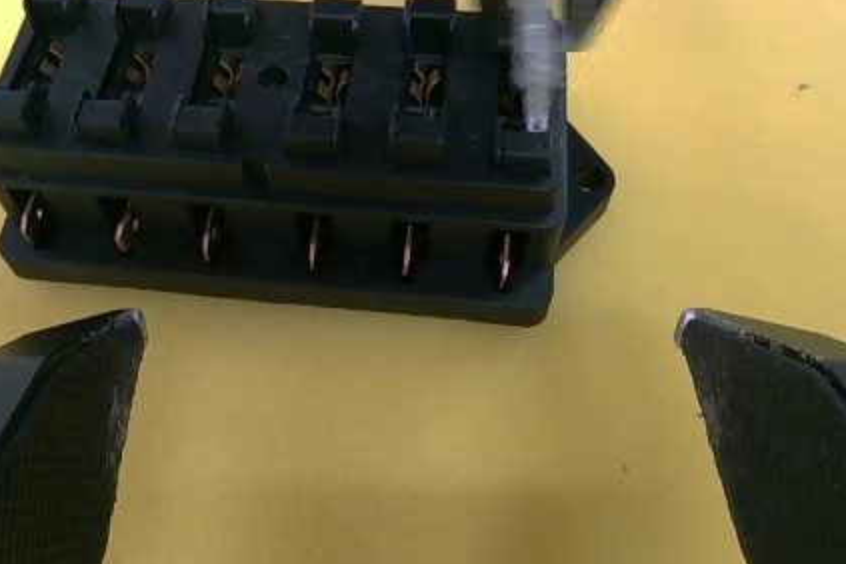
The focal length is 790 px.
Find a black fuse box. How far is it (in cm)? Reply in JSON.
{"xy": [323, 151], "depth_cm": 12.3}
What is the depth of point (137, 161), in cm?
12.8
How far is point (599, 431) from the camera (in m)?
0.13
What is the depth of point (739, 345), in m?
0.09
